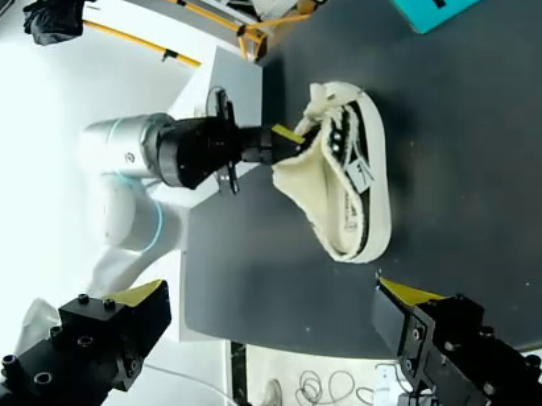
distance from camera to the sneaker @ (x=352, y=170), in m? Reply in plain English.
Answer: Its depth is about 0.297 meters.
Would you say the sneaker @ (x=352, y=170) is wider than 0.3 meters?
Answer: nope
